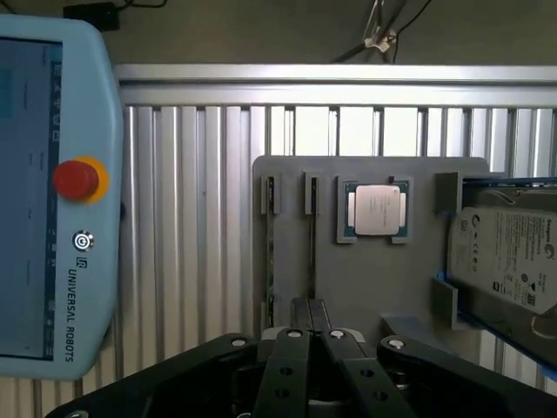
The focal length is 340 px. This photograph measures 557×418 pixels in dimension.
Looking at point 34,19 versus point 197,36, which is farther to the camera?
point 197,36

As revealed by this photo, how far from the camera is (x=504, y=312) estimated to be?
226 millimetres

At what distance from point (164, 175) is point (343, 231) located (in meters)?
0.168

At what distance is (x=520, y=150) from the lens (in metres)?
0.308

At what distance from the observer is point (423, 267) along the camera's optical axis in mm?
306

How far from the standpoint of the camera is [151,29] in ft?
3.747

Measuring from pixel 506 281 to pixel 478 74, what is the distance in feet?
0.622

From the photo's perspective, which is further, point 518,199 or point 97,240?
point 97,240

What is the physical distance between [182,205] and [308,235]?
11.9 cm

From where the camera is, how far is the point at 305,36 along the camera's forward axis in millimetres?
1118

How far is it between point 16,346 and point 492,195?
39.9 centimetres

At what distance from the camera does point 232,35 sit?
1.127m

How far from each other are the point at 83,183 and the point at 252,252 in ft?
0.485

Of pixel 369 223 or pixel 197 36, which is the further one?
pixel 197 36

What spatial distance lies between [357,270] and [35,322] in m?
0.280

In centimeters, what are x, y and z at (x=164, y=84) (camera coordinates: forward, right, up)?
(31.2, -10.4, 11.8)

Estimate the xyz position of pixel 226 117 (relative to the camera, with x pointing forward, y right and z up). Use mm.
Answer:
(309, -46, 87)

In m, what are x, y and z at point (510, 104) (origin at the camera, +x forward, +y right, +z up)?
(0.305, 0.210, 0.098)

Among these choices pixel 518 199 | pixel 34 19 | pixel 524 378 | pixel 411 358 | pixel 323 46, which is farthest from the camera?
pixel 323 46

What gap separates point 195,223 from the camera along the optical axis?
0.316 metres

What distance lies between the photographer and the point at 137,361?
0.322 m

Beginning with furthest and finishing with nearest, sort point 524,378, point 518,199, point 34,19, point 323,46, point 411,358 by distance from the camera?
point 323,46
point 524,378
point 34,19
point 518,199
point 411,358

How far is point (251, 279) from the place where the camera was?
0.316 meters
